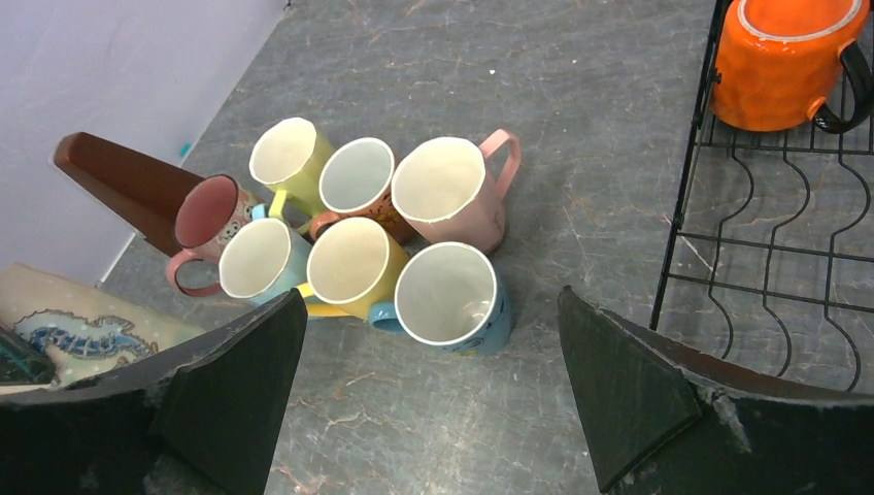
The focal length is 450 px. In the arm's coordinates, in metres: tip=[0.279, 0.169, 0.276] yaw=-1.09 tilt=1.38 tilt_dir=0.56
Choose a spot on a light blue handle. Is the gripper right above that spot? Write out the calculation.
Light blue handle: pixel (383, 320)
Going straight down, the gripper lands at: (549, 407)
Offset right in the image: about -0.118 m
Offset up in the image: about 0.065 m
Image right, in the arm's axes = (cos(yaw), sin(yaw)) = (cos(-1.09), sin(-1.09)) = (0.462, -0.887)
Image up, in the arm's axes = (-sin(yaw), cos(yaw)) = (0.887, 0.462)
Move = offset right * image right + offset up * image up = -0.118 * (0.462, -0.887) + 0.065 * (0.887, 0.462) = (0.003, 0.135) m
Target = tip + move = (0.279, 0.169) + (0.003, 0.135) = (0.282, 0.304) m
Length of the move = sqrt(0.003^2 + 0.135^2) = 0.135 m
Lined up (within 0.02 m)? 0.135 >= 0.02, so no
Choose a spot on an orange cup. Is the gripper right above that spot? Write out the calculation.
Orange cup: pixel (787, 43)
Going straight down, the gripper lands at: (549, 407)
Offset right in the image: about 0.204 m
Offset up in the image: about 0.214 m
Image right, in the arm's axes = (cos(yaw), sin(yaw)) = (cos(-1.09), sin(-1.09)) = (0.462, -0.887)
Image up, in the arm's axes = (-sin(yaw), cos(yaw)) = (0.887, 0.462)
Move = offset right * image right + offset up * image up = 0.204 * (0.462, -0.887) + 0.214 * (0.887, 0.462) = (0.284, -0.082) m
Target = tip + move = (0.279, 0.169) + (0.284, -0.082) = (0.563, 0.087) m
Length of the move = sqrt(0.284^2 + (-0.082)^2) = 0.296 m
Lined up (within 0.02 m)? 0.296 >= 0.02, so no
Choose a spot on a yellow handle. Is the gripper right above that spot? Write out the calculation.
Yellow handle: pixel (280, 196)
Going straight down, the gripper lands at: (549, 407)
Offset right in the image: about -0.231 m
Offset up in the image: about 0.201 m
Image right, in the arm's axes = (cos(yaw), sin(yaw)) = (cos(-1.09), sin(-1.09)) = (0.462, -0.887)
Image up, in the arm's axes = (-sin(yaw), cos(yaw)) = (0.887, 0.462)
Move = offset right * image right + offset up * image up = -0.231 * (0.462, -0.887) + 0.201 * (0.887, 0.462) = (0.072, 0.298) m
Target = tip + move = (0.279, 0.169) + (0.072, 0.298) = (0.351, 0.467) m
Length of the move = sqrt(0.072^2 + 0.298^2) = 0.307 m
Lined up (within 0.02 m)? 0.307 >= 0.02, so no
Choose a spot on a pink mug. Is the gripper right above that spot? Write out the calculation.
Pink mug: pixel (213, 216)
Going straight down, the gripper lands at: (549, 407)
Offset right in the image: about -0.297 m
Offset up in the image: about 0.182 m
Image right, in the arm's axes = (cos(yaw), sin(yaw)) = (cos(-1.09), sin(-1.09)) = (0.462, -0.887)
Image up, in the arm's axes = (-sin(yaw), cos(yaw)) = (0.887, 0.462)
Move = offset right * image right + offset up * image up = -0.297 * (0.462, -0.887) + 0.182 * (0.887, 0.462) = (0.024, 0.348) m
Target = tip + move = (0.279, 0.169) + (0.024, 0.348) = (0.303, 0.517) m
Length of the move = sqrt(0.024^2 + 0.348^2) = 0.349 m
Lined up (within 0.02 m)? 0.349 >= 0.02, so no
